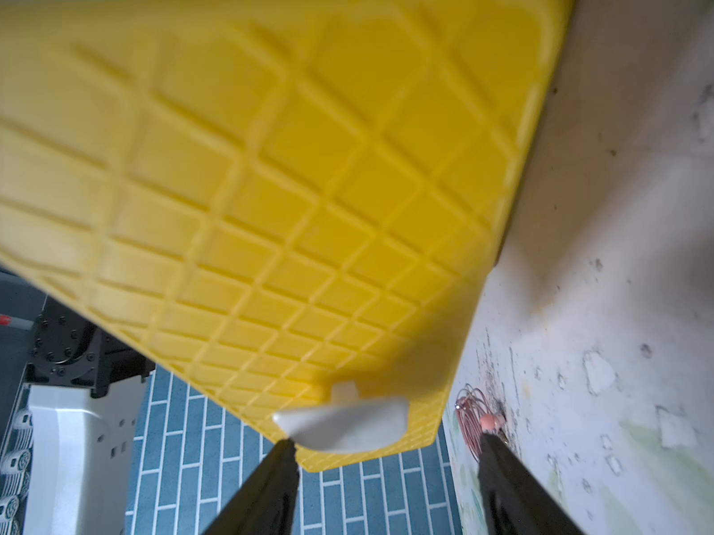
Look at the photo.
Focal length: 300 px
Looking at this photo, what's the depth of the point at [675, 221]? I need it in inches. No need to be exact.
about 3 in

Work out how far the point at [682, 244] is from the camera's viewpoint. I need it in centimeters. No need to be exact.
about 8 cm

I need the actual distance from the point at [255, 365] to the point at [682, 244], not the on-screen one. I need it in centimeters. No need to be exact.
about 13 cm

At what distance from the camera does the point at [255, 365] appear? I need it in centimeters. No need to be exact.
about 9 cm

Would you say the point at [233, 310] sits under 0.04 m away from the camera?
nope

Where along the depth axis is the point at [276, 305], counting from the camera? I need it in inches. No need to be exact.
about 3 in

